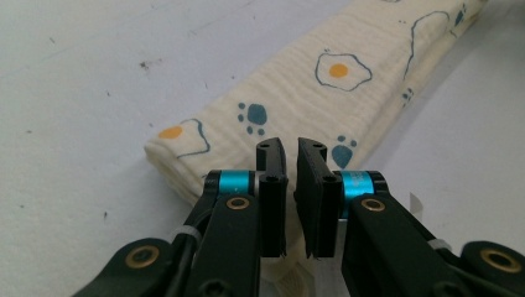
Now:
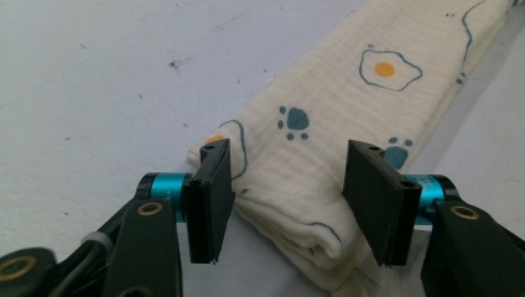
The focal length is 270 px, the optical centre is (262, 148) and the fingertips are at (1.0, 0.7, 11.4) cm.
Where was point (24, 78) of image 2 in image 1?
out of view
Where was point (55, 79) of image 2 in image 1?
[19, 71]
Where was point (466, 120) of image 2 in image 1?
[410, 134]
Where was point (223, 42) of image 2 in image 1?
[195, 47]
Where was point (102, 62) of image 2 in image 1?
[71, 57]
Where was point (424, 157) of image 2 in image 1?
[370, 165]
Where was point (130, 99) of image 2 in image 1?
[97, 97]
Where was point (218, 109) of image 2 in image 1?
[184, 111]
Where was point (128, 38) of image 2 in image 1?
[100, 36]
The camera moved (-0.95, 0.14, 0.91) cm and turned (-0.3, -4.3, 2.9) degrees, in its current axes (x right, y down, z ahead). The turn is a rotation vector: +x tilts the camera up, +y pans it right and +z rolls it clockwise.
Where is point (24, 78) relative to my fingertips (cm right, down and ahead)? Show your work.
Same point in image 1: out of view, so can't triangulate
Depth ~ 14.6 cm
Right of the camera ~ -13.1 cm
Down from the camera ~ -3.8 cm
From the fingertips = (right, down, depth) - fingertips = (-13.1, -3.8, 14.6) - (1.0, 0.7, 11.4) = (-14.1, -4.5, 3.2) cm
Between the fingers? no
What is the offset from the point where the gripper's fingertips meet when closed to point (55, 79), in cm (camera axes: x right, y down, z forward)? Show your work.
Same point in image 1: (19, 71)
Lens distortion: small
Corrected for the turn = (19, 71) rotated by (0.3, 4.3, -2.9) degrees = (50, 85)
Disparity in y = 85 - 79 = 6 px, too small to triangulate
Depth ~ 14.6 cm
Right of the camera ~ -11.4 cm
Down from the camera ~ -3.8 cm
From the fingertips = (right, down, depth) - fingertips = (-11.4, -3.8, 14.6) - (1.0, 0.7, 11.4) = (-12.4, -4.5, 3.2) cm
Between the fingers? no
